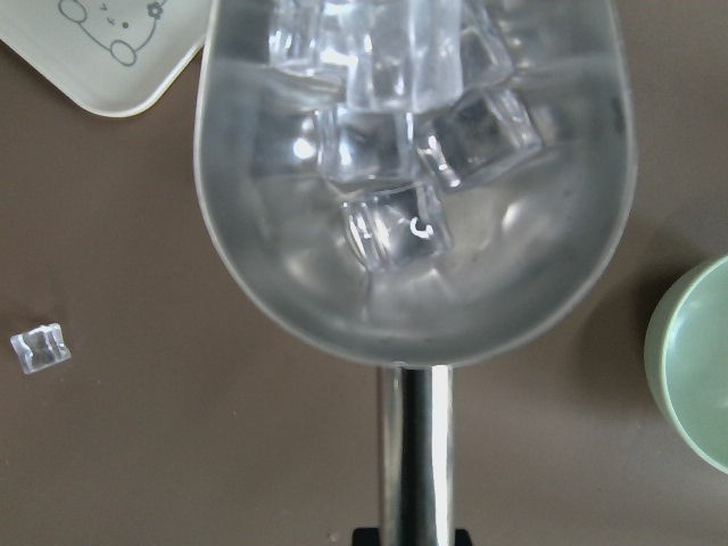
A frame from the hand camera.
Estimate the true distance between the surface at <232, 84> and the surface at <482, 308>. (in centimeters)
7 cm
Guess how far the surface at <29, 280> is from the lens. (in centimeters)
33 cm
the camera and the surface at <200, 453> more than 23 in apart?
no
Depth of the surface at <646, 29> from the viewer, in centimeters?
34 cm
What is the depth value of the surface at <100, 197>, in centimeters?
33 cm
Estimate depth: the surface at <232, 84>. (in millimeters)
111 mm
